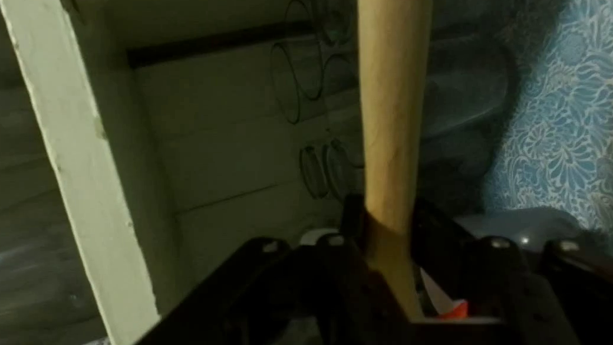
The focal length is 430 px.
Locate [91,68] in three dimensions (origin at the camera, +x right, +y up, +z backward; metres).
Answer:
(-0.089, 0.043, -0.179)

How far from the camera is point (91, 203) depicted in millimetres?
171

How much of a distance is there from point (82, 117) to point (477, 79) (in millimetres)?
287

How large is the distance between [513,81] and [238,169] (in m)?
0.291

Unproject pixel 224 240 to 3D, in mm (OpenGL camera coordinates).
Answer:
(-92, -77, -484)

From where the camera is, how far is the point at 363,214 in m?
0.151

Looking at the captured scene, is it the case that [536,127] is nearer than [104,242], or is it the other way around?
[104,242]

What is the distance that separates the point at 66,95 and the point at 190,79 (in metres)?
0.326

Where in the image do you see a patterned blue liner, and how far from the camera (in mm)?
(573,128), 298 mm

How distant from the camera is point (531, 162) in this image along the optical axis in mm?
340

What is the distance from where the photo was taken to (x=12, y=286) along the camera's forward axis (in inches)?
17.34

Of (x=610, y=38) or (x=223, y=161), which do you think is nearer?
(x=610, y=38)

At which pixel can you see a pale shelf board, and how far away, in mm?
(72, 158), 167 mm

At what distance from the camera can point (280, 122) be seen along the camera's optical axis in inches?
19.78

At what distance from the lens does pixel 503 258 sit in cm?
11.7

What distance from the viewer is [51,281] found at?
1.475 feet

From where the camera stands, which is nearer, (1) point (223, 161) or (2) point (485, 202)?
(2) point (485, 202)

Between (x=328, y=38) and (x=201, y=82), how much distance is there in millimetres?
208

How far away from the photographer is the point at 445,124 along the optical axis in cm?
35.0
